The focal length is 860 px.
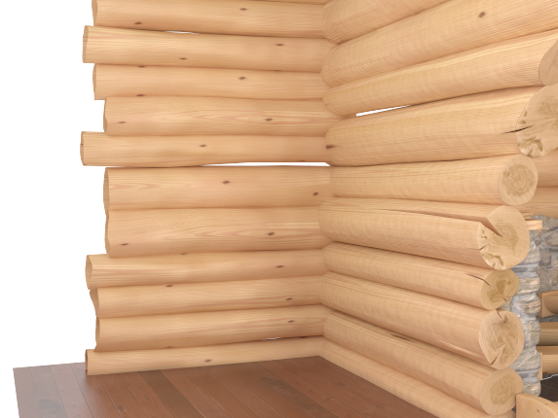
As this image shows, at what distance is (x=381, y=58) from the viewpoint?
7490 millimetres

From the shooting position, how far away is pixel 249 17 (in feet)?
28.0

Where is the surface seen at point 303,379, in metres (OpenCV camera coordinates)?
(0.22, 1.56, 7.88)

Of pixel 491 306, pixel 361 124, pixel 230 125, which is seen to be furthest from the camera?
pixel 230 125

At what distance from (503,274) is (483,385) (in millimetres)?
796

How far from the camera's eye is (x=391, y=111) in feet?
25.2

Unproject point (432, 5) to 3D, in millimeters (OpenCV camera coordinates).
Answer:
(1234, -1637, 6860)

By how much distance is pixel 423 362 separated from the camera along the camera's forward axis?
6.91 metres

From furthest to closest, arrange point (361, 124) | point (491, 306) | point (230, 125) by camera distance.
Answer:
point (230, 125)
point (361, 124)
point (491, 306)

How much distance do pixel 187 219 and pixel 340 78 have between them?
6.69ft

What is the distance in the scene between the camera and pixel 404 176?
7.34 meters

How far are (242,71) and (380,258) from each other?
2.40 metres

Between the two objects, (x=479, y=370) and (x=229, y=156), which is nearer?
(x=479, y=370)

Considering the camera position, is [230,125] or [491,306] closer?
[491,306]

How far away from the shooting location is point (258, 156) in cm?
875

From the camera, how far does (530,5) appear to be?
536cm

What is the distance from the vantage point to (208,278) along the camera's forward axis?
859 cm

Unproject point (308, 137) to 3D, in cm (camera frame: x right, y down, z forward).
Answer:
(30, -74, 890)

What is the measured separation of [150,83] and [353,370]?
11.0ft

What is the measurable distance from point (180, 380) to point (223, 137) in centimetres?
240

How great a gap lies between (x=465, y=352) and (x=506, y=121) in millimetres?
1727

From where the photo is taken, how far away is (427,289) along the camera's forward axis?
22.3 feet
